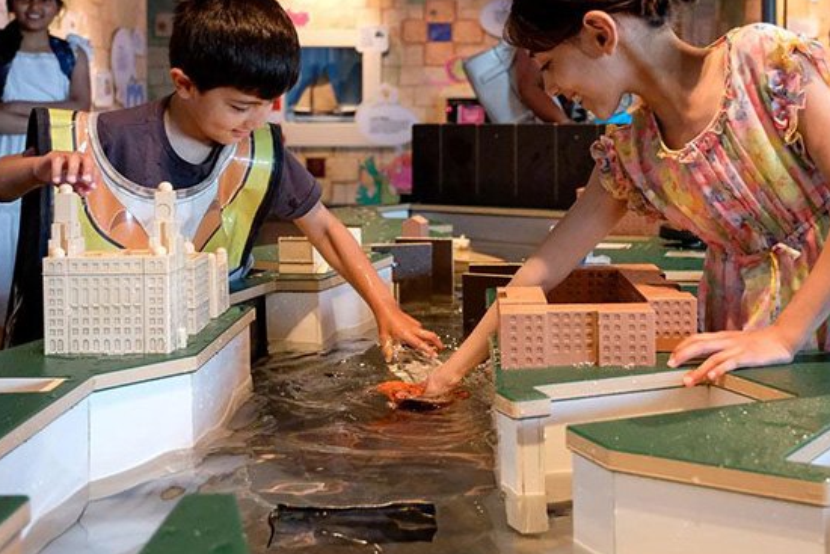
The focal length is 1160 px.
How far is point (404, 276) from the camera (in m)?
4.016
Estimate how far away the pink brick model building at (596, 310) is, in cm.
190.3
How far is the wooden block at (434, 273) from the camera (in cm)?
411.3
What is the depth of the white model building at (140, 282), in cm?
198.9
